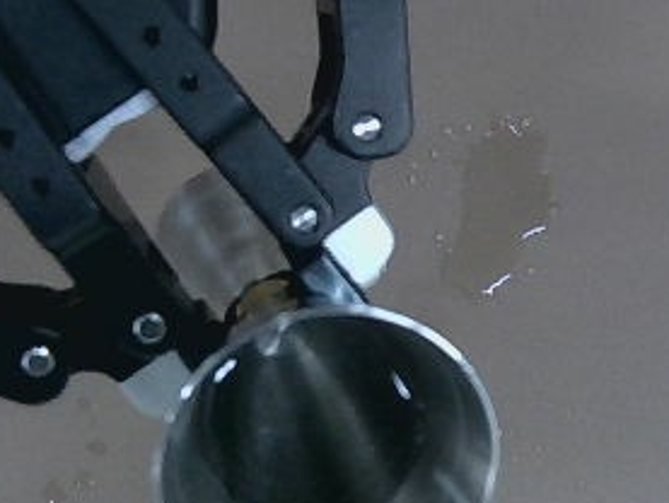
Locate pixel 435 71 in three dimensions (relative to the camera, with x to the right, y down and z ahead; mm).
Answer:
(35, -61, 379)

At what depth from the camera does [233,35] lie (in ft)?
1.239

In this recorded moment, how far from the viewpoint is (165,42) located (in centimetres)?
18.3

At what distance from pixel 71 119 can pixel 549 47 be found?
0.758ft

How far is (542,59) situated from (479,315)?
0.091m

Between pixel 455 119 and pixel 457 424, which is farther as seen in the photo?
pixel 455 119

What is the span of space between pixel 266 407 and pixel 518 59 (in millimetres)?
234

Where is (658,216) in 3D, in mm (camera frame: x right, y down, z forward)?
(111, -12, 377)

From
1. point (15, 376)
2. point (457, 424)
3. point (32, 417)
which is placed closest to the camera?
point (457, 424)

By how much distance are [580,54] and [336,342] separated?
240mm

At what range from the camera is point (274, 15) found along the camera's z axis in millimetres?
379

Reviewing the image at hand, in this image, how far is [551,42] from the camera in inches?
15.03

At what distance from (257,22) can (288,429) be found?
227 mm

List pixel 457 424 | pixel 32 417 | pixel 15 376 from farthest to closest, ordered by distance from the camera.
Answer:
pixel 32 417 → pixel 15 376 → pixel 457 424

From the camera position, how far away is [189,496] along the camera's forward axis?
16.0 cm

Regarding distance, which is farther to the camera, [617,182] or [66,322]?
[617,182]

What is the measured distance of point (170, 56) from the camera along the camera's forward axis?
0.184 meters

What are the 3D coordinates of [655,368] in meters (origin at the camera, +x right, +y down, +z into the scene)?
(0.109, 0.040, 0.372)

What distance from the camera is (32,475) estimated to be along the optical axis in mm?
361

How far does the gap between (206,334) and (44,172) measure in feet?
0.132

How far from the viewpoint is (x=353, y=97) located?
0.635 ft

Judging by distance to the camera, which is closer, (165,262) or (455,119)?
(165,262)

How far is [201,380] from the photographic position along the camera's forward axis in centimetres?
14.9
